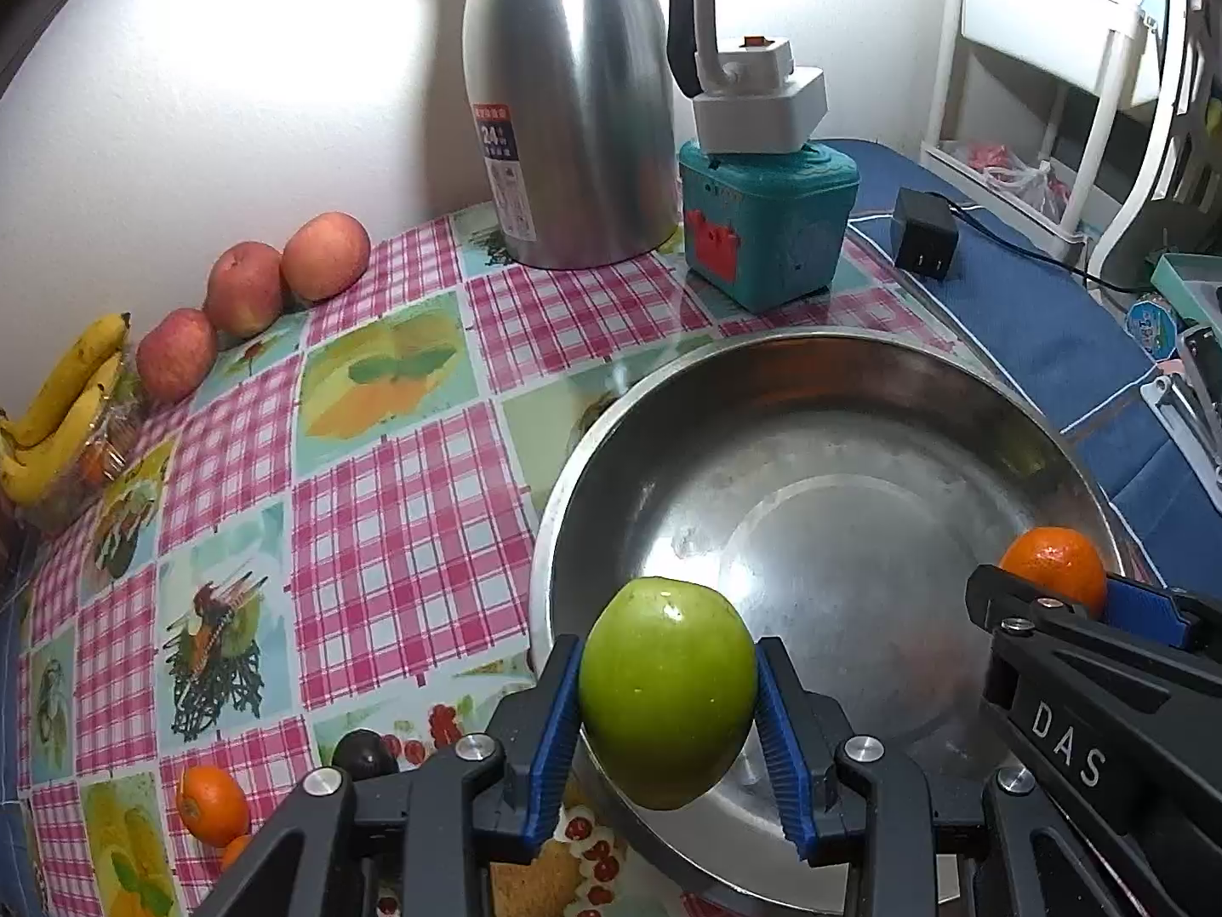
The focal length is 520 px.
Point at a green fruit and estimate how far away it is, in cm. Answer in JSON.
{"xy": [670, 662], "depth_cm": 9.2}
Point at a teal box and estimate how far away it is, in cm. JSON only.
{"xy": [764, 220], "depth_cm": 21.6}
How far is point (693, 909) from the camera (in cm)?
13.2
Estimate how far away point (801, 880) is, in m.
0.12
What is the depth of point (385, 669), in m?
0.18
